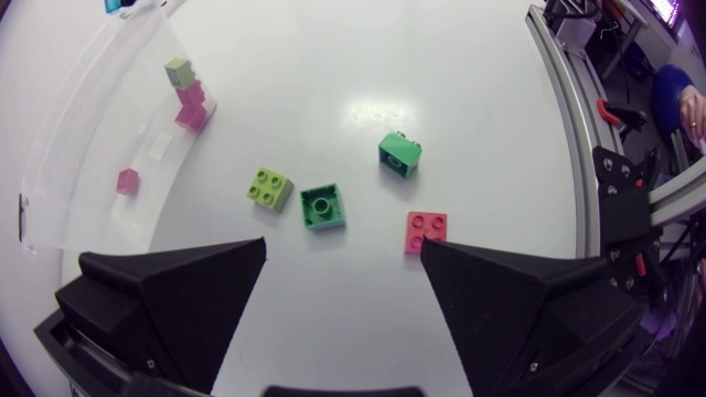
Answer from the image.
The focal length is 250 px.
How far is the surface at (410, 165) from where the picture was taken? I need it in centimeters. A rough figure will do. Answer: 19
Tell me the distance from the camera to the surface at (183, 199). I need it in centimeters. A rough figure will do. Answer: 25
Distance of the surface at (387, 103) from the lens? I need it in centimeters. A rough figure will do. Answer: 25
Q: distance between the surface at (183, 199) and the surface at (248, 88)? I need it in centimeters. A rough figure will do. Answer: 16
